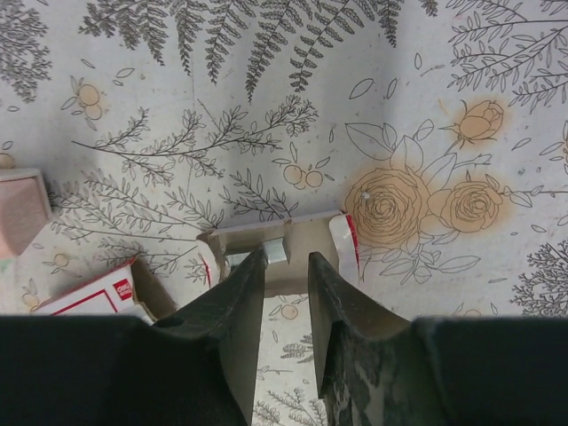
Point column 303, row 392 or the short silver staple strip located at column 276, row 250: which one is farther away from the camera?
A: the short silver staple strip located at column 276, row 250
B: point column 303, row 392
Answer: B
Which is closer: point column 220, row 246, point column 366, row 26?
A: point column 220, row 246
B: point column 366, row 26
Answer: B
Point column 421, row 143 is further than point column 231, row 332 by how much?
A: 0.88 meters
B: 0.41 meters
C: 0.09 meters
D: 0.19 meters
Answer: C
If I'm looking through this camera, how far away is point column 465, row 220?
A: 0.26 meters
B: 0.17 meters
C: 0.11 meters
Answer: B
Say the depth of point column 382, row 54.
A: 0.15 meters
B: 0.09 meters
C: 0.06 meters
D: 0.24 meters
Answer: A
